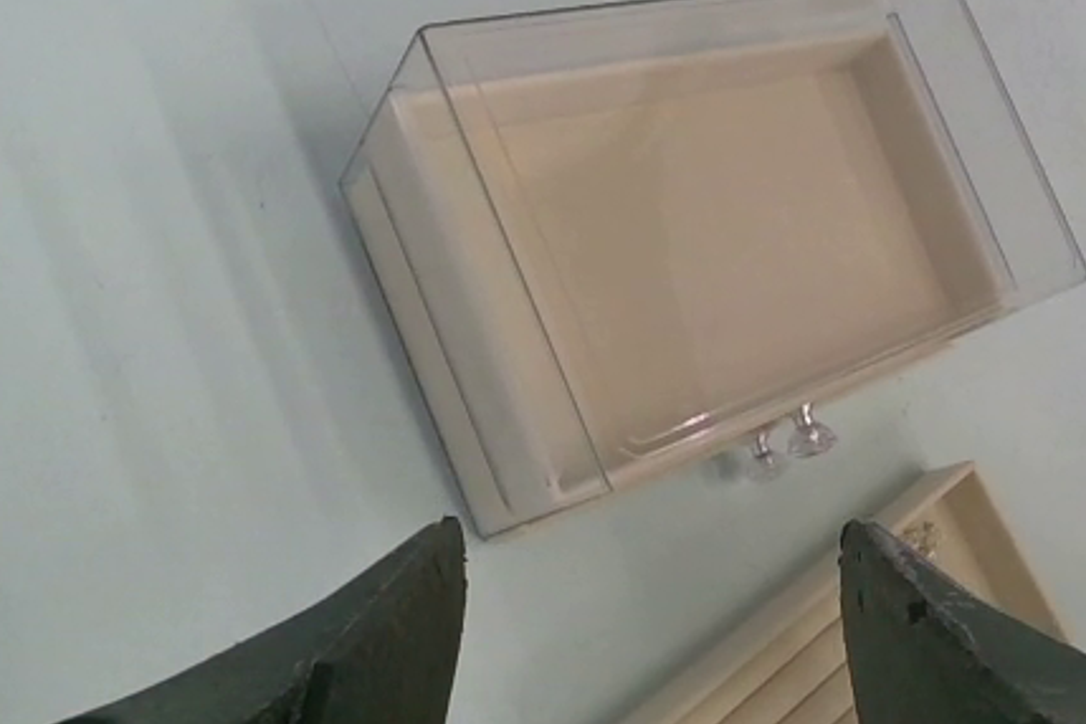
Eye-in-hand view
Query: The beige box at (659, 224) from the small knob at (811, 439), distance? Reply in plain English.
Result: Taking depth into account, the beige box at (659, 224) and the small knob at (811, 439) are 9.6 cm apart.
